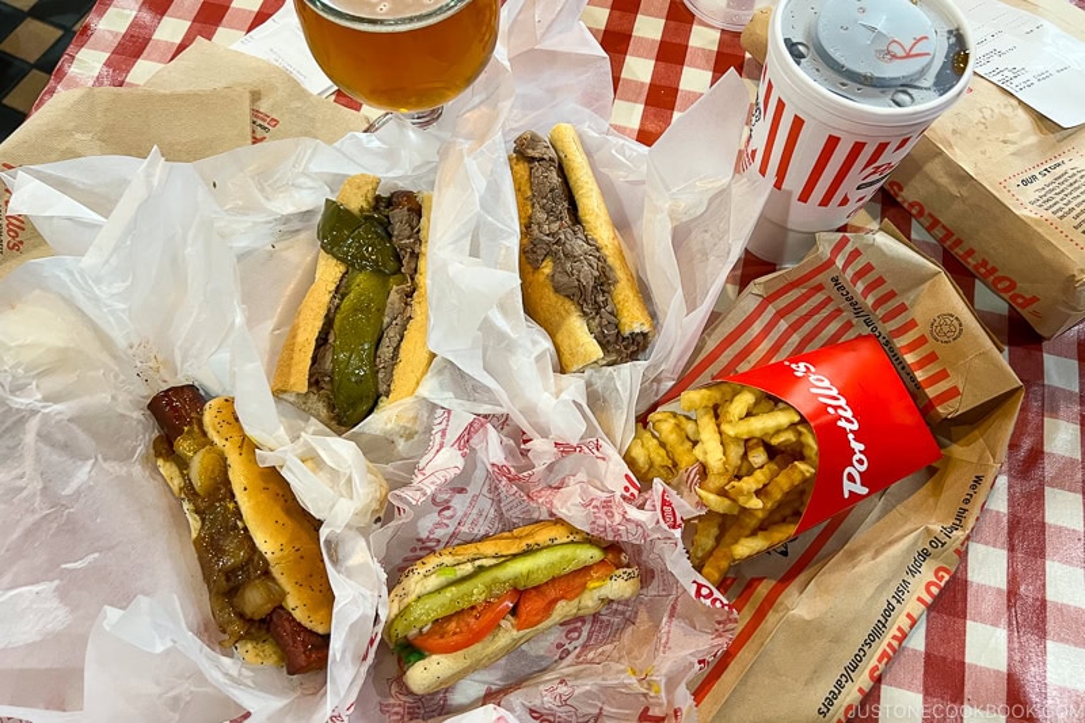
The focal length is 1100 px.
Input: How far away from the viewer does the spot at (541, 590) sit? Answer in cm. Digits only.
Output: 60.9
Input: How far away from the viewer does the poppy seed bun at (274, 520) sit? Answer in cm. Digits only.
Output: 61.4
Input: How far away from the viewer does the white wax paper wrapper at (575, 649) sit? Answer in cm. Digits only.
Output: 64.1
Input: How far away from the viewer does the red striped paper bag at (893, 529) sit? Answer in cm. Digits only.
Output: 64.1
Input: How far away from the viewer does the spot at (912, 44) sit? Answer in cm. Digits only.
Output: 61.0
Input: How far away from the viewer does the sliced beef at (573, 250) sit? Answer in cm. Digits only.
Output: 68.9
